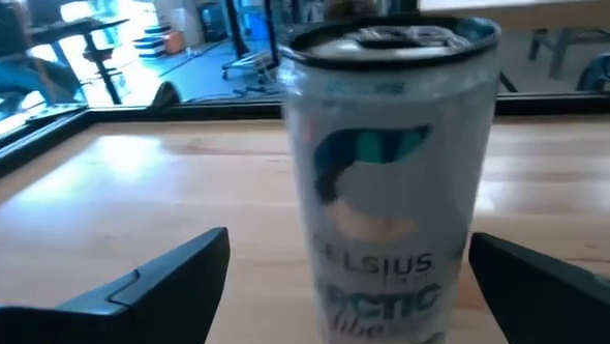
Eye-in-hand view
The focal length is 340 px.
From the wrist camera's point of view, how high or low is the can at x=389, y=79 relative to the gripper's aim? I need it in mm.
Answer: 52 up
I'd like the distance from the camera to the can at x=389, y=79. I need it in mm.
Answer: 68
